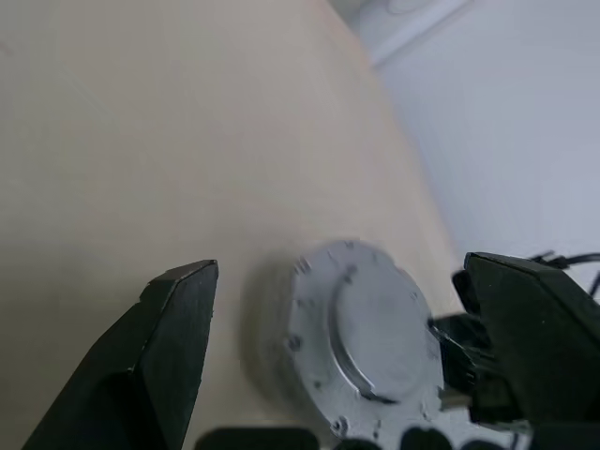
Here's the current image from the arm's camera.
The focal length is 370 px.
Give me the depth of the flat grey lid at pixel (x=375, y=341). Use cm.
15.7cm
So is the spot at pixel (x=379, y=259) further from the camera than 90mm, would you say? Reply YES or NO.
YES
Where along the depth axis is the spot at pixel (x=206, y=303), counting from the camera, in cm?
9.7cm
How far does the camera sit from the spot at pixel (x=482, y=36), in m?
0.888m
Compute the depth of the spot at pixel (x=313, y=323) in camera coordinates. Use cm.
15.1cm
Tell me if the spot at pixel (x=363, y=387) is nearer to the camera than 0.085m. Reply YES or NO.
NO
